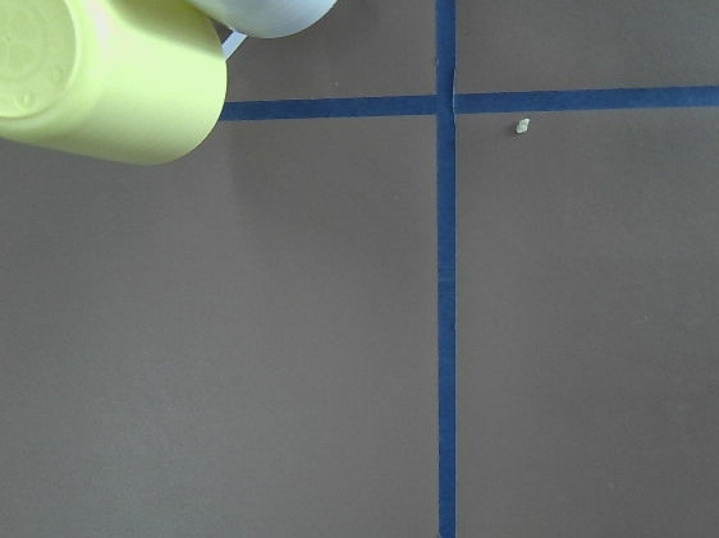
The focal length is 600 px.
(1) distance camera the surface at (210, 87)
Give it in inches.
Solution: 9.1
(2) i need the depth for the surface at (349, 428)
Give it in inches.
Solution: 13.7
(3) Find out if the surface at (421, 262) is farther than 5 inches from the camera
Return a boolean.
Solution: true
(4) Kindly provide the distance between the surface at (421, 262) and the surface at (210, 87). Give it in inches.
Solution: 5.8
